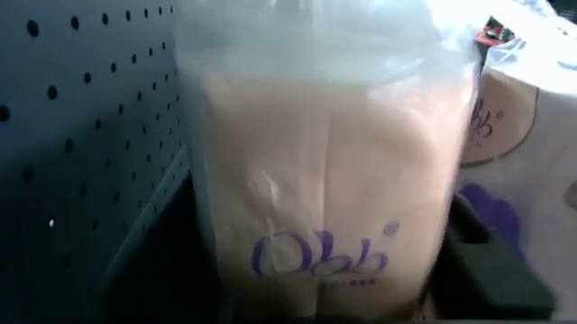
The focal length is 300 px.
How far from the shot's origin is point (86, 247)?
16.0cm

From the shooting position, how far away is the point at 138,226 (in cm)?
22.0
